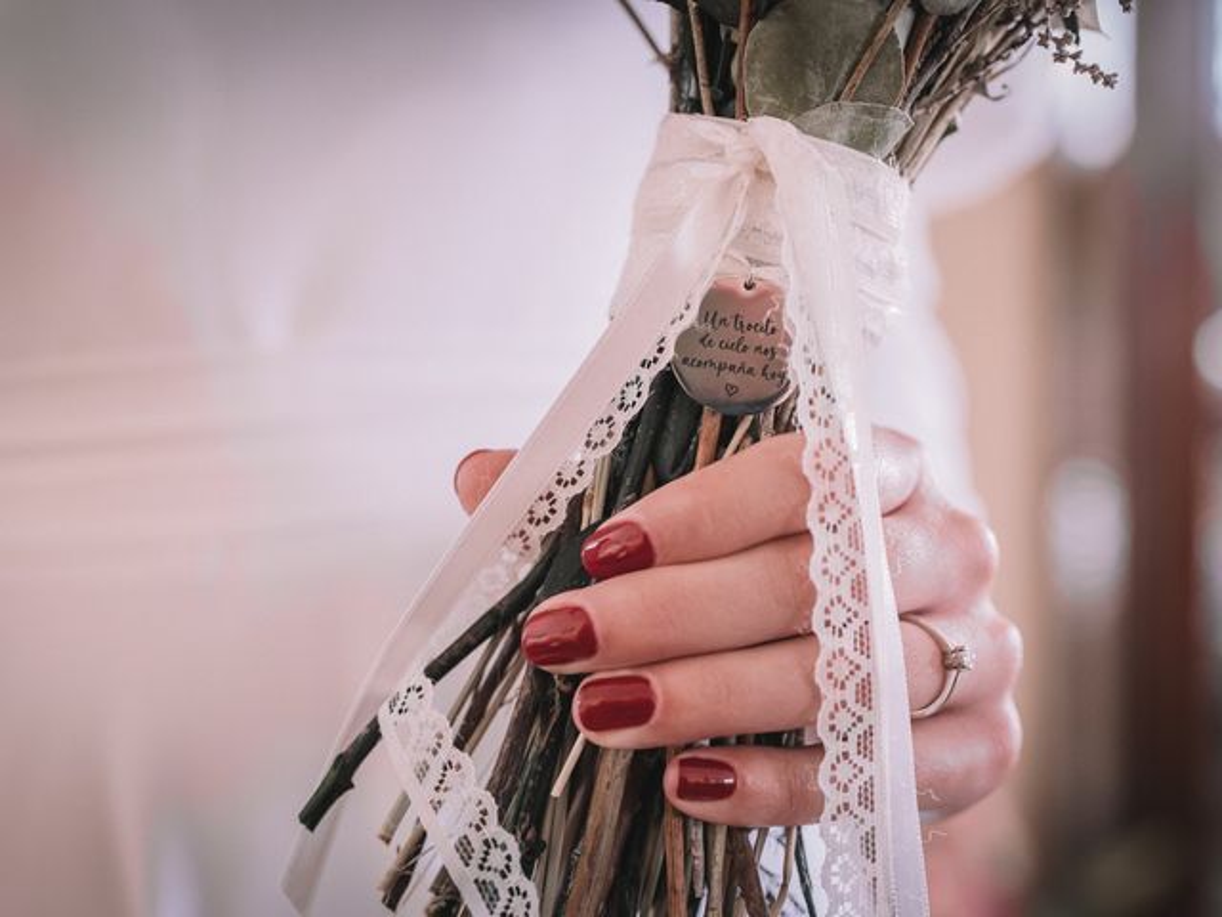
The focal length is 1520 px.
Quick one: depth of the round metal charm?
[A] 17.9 centimeters [B] 26.3 centimeters
[B]
The gold ring at pixel (949, 665) is how far from the camera?
[A] 13.6 centimeters [B] 19.4 centimeters [C] 39.5 centimeters [D] 27.7 centimeters
[D]
Guess how far the point at (459, 434) is from the lens.
[A] 18.7 centimeters [B] 10.4 centimeters [C] 33.5 centimeters
[C]
If I'm looking through this camera, how far away is the point at (314, 85)?
[A] 32.3 centimeters [B] 19.4 centimeters
[A]
how far away is the ribbon tail at pixel (547, 457) from the camera in this shot
[A] 51.8 centimeters [B] 26.2 centimeters [C] 203.5 centimeters [D] 102.7 centimeters
[B]
